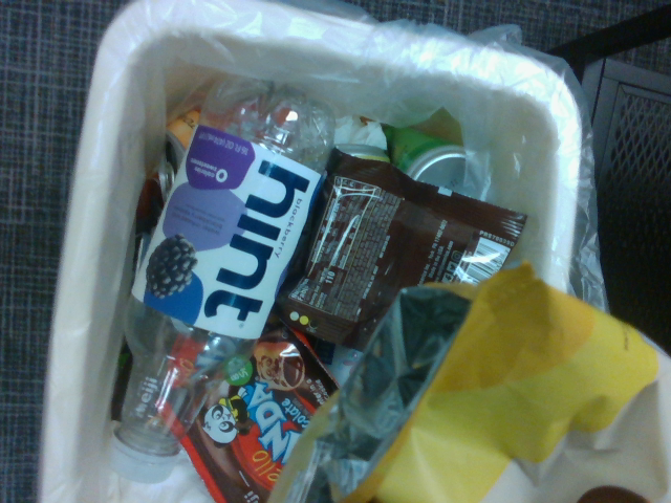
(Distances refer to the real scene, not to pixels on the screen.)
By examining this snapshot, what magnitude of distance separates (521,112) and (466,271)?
0.262 feet

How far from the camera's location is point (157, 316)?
295mm

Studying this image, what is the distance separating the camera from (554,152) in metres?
0.295

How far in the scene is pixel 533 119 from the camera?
0.298 metres

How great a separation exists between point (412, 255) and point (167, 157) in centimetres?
13.1

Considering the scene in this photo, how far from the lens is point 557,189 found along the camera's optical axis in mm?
297

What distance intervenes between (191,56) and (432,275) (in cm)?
15.2

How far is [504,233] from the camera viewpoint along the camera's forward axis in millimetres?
313

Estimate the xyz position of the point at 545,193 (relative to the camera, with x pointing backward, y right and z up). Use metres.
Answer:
(-0.301, 0.098, 0.025)

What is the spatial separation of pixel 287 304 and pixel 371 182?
7.5 cm

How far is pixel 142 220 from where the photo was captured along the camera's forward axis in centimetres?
31.3

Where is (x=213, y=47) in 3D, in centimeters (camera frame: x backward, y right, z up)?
(-27.0, -5.2, 8.4)

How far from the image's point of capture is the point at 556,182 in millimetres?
297

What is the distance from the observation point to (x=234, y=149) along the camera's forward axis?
11.15 inches

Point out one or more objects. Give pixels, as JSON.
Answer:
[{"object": "chip bag", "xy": [514, 398]}, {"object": "brown wrapper", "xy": [388, 253]}]
